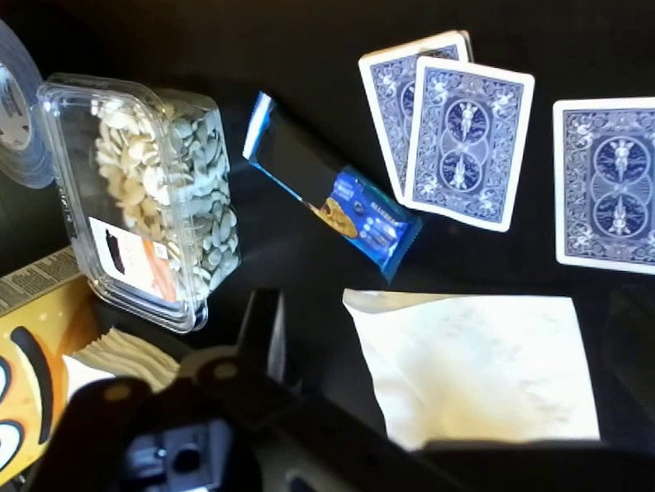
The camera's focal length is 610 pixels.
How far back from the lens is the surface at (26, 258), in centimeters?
The depth is 72.1 cm.
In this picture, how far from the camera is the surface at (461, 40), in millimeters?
Around 308 mm.
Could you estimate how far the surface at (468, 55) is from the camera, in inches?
It's roughly 12.3 in from the lens.
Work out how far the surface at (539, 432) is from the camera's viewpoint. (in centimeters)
About 37.5 cm from the camera.
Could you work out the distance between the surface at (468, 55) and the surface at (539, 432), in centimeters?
Roughly 23.0 cm in a straight line.
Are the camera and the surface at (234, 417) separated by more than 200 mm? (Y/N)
N
